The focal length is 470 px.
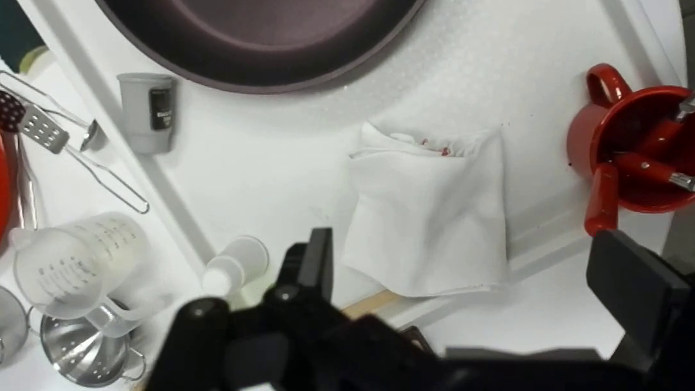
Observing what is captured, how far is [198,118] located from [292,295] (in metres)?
0.379

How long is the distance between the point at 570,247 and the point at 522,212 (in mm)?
53

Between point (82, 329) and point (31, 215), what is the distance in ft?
0.432

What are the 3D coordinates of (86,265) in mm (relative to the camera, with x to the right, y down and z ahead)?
(-223, 60, 417)

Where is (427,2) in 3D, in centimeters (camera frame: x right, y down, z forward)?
(7.0, -16.8, 40.7)

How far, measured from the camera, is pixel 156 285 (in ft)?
1.648

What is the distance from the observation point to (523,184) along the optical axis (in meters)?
0.422

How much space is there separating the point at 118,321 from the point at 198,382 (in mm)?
398

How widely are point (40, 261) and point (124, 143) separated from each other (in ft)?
0.401

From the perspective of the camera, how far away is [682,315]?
0.103 m

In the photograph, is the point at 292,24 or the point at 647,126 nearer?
the point at 647,126

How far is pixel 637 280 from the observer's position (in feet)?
0.415

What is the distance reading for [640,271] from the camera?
0.411 feet

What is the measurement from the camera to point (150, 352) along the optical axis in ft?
1.705

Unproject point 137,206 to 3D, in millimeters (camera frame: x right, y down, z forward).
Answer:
(-211, 11, 488)

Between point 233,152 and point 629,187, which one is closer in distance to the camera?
point 629,187

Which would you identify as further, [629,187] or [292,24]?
[292,24]

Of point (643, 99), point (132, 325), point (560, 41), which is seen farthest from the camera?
point (132, 325)

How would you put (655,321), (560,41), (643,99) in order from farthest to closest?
(560,41) → (643,99) → (655,321)

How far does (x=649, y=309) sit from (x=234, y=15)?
1.344 feet

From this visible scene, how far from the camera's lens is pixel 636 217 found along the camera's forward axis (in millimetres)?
414

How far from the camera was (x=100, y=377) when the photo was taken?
0.495 meters

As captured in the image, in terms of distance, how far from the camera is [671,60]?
0.387m
